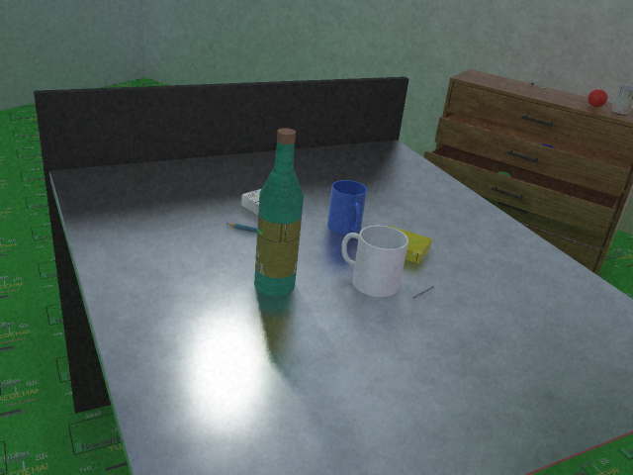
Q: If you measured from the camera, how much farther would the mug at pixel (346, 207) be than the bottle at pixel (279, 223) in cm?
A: ~26.7 cm
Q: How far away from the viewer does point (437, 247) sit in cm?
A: ~134.5 cm
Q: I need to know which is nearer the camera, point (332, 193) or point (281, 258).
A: Point (281, 258)
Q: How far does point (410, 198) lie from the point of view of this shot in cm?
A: ~155.0 cm
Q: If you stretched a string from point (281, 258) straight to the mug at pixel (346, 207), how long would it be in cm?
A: ~28.2 cm
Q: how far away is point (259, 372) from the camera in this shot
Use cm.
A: ~95.3 cm
